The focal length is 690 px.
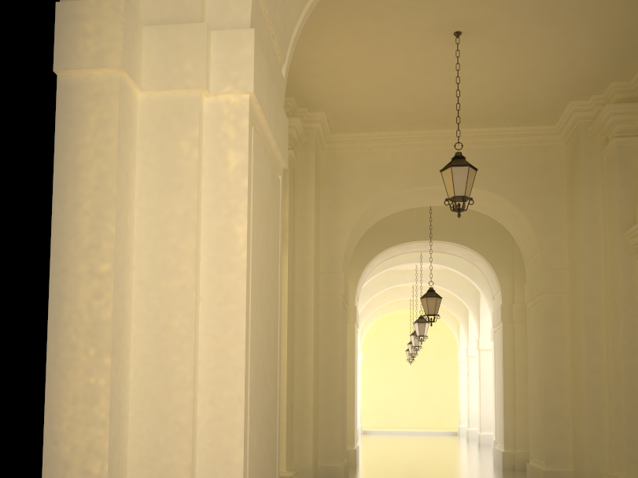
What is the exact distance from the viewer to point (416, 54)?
1047cm

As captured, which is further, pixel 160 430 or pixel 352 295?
pixel 352 295

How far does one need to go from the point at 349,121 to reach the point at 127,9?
8616mm

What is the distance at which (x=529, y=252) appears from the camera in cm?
1349

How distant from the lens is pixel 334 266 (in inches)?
511

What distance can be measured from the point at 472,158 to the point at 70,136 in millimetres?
9963

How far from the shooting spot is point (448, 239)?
1744 cm

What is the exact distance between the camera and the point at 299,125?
38.5 feet

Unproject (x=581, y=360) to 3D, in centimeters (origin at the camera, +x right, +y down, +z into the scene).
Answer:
(437, 201, 1137)

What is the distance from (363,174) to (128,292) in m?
9.44

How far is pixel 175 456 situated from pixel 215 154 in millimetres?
1925

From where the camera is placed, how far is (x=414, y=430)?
110 feet

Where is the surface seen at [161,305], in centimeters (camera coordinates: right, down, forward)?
(-98, 41, 425)

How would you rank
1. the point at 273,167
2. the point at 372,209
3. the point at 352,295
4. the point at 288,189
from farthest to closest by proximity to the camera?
the point at 352,295 > the point at 372,209 > the point at 288,189 > the point at 273,167

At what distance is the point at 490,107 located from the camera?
1221 cm

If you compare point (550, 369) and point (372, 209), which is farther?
point (372, 209)

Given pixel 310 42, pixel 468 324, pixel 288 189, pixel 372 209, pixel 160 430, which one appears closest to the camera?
pixel 160 430

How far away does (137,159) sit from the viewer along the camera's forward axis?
449 cm

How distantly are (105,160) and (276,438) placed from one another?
248 centimetres

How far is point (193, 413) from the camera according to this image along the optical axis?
13.4ft

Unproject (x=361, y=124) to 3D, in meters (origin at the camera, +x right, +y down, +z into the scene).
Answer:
(0.76, -2.03, 12.93)

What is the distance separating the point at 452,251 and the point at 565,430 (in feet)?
23.5
